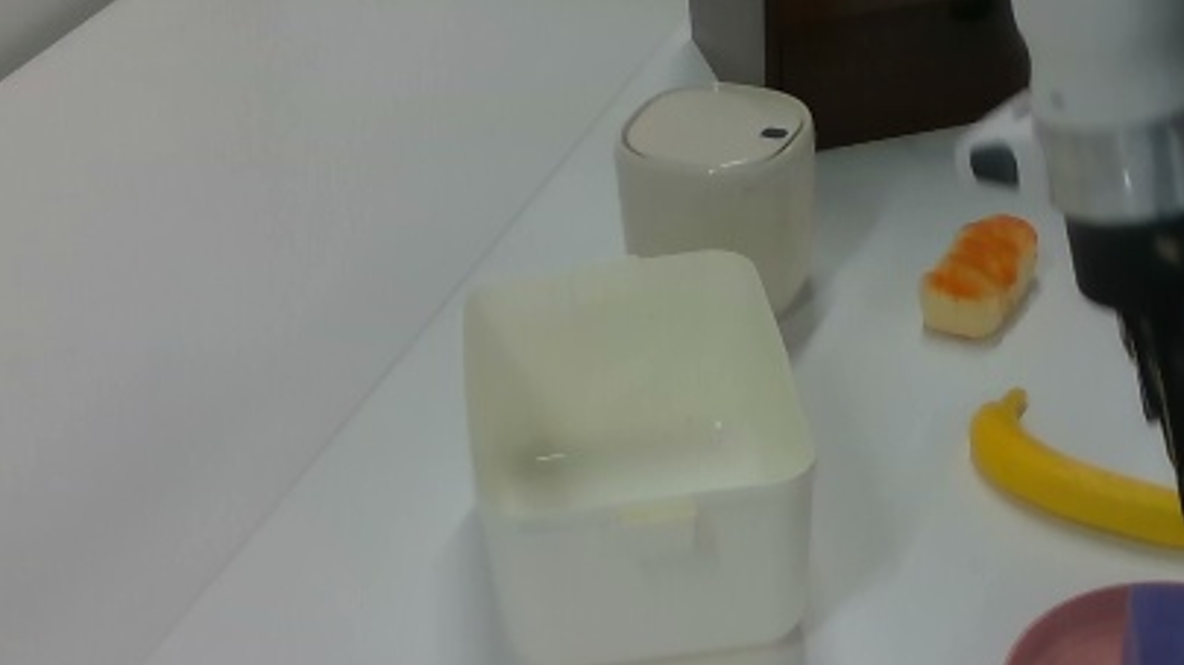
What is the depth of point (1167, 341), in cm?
84.7
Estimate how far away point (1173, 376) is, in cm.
82.7
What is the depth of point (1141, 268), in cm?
83.3
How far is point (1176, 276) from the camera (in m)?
0.834
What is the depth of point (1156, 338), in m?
0.851
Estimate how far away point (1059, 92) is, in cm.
79.8
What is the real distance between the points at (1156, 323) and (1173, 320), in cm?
0.8
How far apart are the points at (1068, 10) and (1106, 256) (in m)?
0.129
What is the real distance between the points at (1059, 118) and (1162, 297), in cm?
10.2
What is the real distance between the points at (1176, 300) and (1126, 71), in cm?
12.2
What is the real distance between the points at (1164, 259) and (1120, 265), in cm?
2.0
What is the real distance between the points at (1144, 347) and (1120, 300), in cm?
3.6
